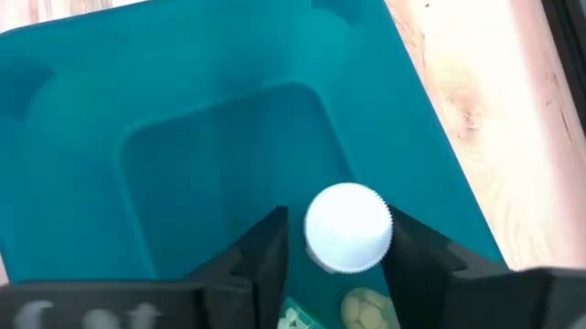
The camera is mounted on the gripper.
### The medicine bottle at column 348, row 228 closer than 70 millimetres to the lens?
nope

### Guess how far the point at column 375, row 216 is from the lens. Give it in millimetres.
Estimated at 91 millimetres.

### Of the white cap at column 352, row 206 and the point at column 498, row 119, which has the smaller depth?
the white cap at column 352, row 206

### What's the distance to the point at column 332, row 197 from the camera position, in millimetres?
The depth is 92 millimetres.

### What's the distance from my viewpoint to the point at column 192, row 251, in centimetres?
It's roughly 14.0 centimetres from the lens.

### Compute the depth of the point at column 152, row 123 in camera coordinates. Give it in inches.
Approximately 5.8 inches.

